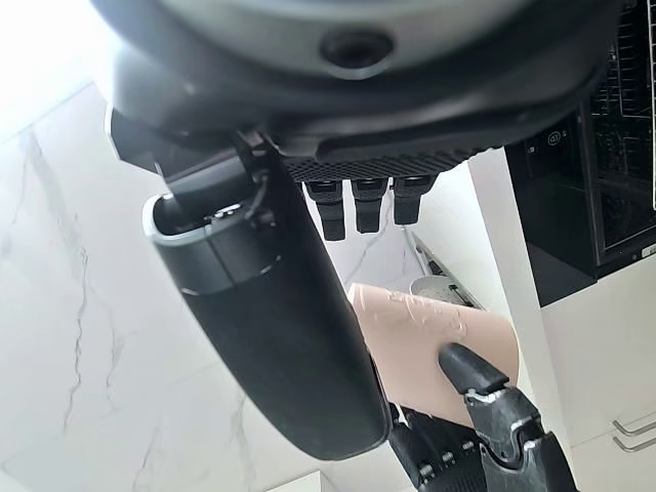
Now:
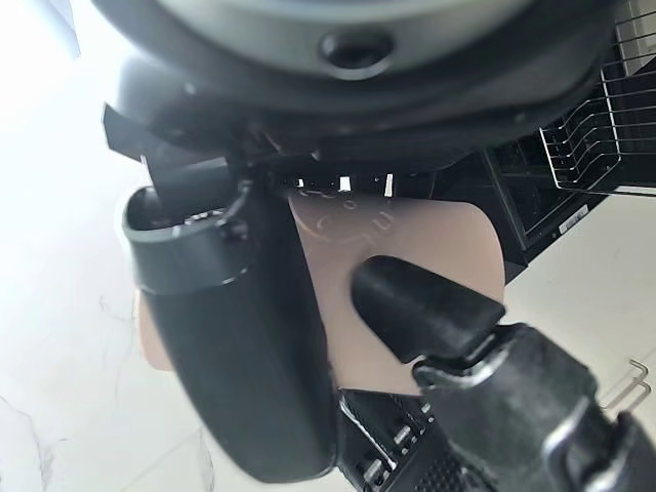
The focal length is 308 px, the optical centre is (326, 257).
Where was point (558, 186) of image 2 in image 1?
[653, 207]
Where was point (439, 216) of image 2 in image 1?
moved
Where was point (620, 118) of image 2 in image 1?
out of view
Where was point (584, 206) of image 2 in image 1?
out of view
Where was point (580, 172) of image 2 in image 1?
out of view
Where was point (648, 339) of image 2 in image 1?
out of view
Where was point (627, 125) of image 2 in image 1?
out of view
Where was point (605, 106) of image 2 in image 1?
out of view
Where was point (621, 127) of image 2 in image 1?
out of view
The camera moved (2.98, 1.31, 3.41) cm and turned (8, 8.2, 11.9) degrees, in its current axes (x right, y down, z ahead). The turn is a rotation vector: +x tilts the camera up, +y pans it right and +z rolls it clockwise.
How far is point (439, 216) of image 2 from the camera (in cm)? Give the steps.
Same point in image 1: it moved, so can't triangulate
Estimated depth ≈ 10.0 cm
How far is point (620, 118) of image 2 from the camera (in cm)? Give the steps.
Same point in image 1: out of view, so can't triangulate
Estimated depth ≈ 42.9 cm
